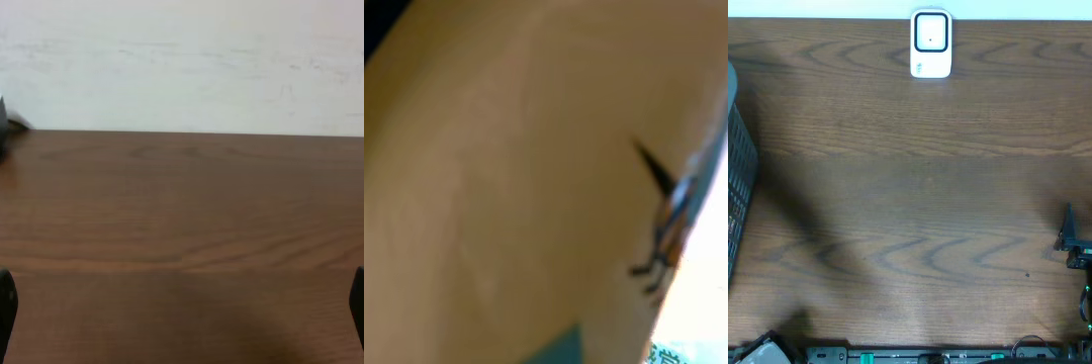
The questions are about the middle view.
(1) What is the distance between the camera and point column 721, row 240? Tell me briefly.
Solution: I'd estimate 54.4 cm.
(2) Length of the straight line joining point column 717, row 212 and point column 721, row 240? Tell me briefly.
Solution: 4.3 cm
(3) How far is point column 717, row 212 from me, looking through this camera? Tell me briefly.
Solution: 55.8 cm or so.
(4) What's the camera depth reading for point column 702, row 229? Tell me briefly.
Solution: Its depth is about 56.1 cm.
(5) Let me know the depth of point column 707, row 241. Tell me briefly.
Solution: Close to 55.3 cm.
